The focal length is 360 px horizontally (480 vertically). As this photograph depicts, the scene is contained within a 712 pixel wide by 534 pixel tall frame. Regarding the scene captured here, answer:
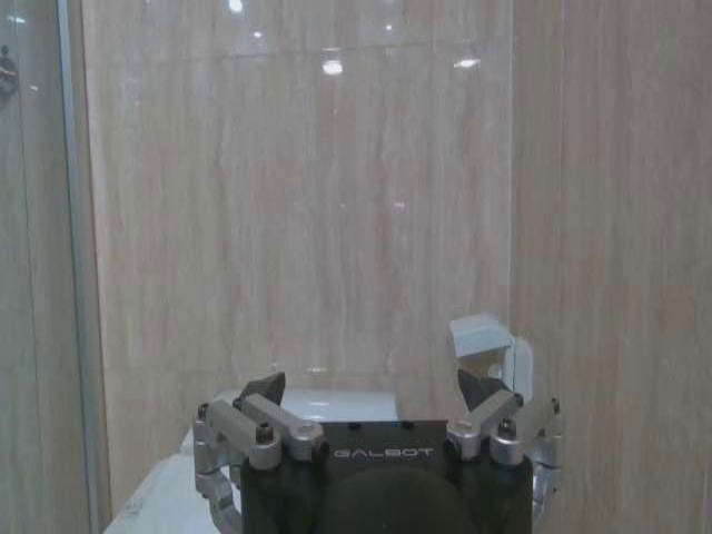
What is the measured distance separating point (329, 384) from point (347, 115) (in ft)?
1.619

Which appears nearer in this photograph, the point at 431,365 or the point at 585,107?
the point at 585,107

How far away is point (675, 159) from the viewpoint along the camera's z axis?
35.2cm

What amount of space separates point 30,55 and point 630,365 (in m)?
1.346

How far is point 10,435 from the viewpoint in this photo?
823 mm

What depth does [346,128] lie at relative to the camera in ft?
2.826

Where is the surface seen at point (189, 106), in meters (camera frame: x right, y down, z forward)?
(-0.424, -0.309, 0.900)

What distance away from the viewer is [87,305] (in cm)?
94.4

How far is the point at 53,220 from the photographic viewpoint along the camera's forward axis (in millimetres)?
891

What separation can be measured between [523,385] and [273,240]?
61.3 cm

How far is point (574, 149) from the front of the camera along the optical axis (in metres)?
0.544

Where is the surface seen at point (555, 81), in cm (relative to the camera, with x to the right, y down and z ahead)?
(33.4, -24.1, 60.8)

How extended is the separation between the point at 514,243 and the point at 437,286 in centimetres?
18.6

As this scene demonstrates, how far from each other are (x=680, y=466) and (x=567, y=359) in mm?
222

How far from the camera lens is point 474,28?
0.813 metres

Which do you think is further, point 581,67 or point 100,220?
point 100,220

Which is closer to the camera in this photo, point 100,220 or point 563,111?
point 563,111

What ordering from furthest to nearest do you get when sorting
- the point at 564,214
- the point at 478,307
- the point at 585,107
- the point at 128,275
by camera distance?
the point at 128,275 → the point at 478,307 → the point at 564,214 → the point at 585,107

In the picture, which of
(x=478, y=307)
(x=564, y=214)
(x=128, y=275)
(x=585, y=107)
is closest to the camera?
(x=585, y=107)

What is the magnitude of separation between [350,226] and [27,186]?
0.826 meters

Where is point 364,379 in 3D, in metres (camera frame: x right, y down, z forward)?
(0.014, 0.201, 0.890)

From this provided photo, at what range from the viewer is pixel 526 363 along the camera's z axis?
0.703 m

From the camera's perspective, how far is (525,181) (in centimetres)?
74.1
